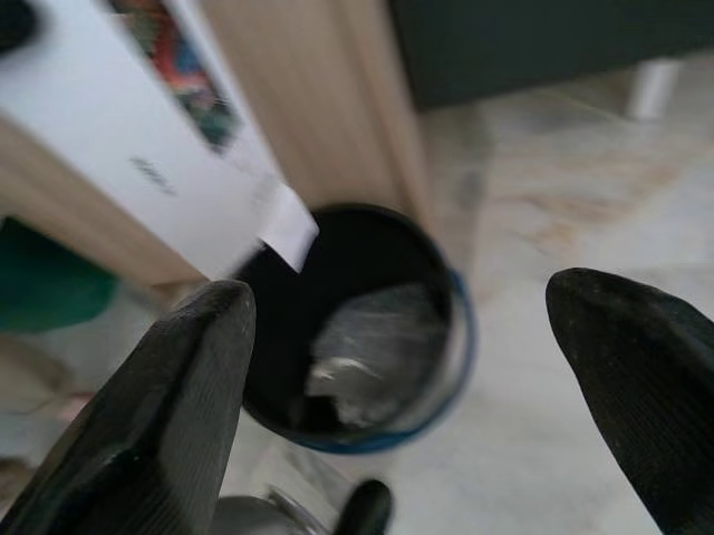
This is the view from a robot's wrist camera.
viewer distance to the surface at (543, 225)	795 mm.
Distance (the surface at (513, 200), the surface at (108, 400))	840 mm.
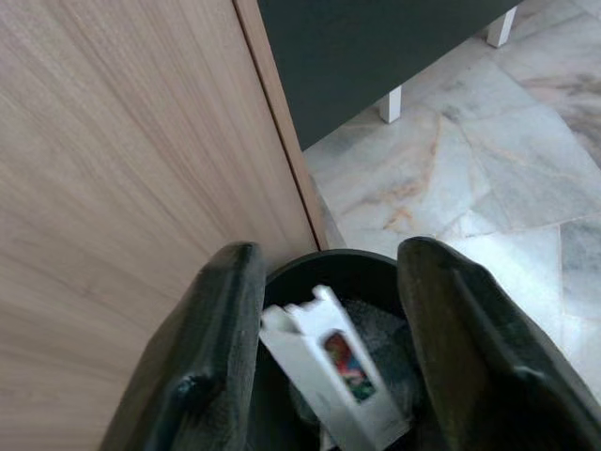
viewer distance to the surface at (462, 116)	936 mm.
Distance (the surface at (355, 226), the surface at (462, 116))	399 mm.
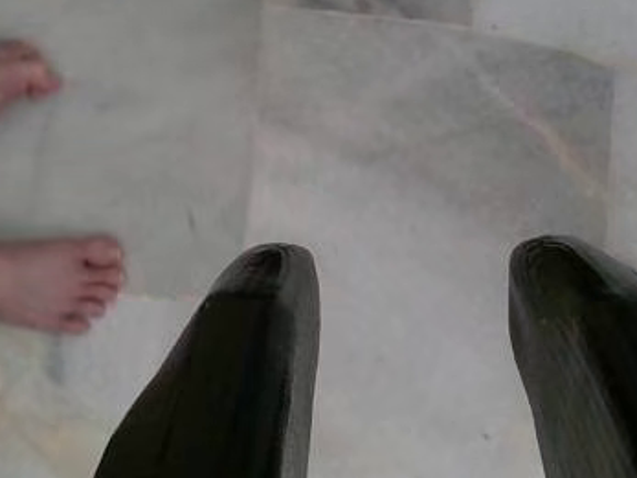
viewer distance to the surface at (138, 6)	735 mm.
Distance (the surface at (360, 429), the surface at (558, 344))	620 mm.
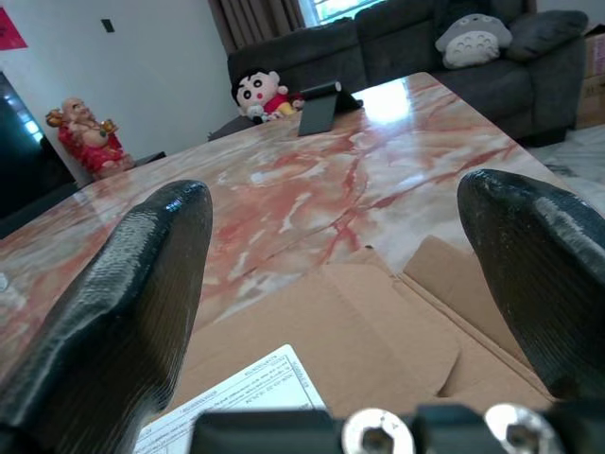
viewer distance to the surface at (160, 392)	69 mm.
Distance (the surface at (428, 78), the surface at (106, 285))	735 mm.
